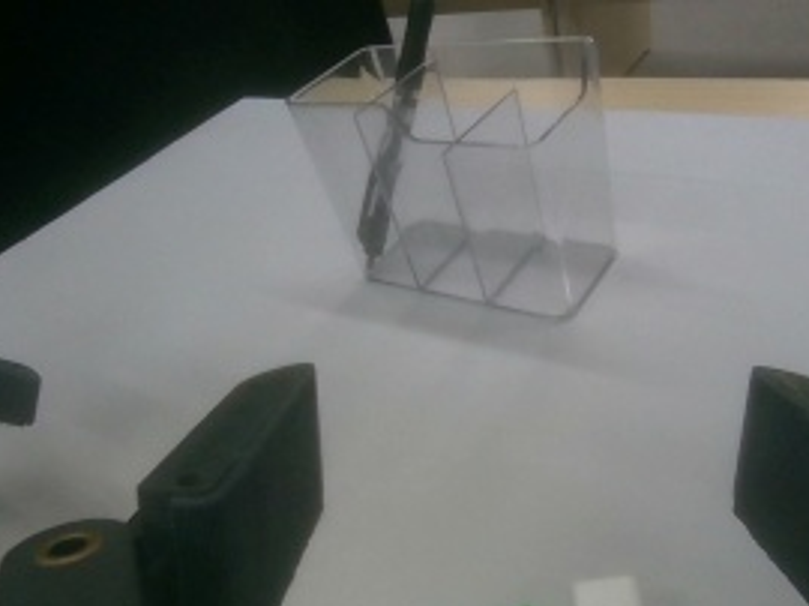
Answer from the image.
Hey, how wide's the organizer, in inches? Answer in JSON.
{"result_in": 5.2}
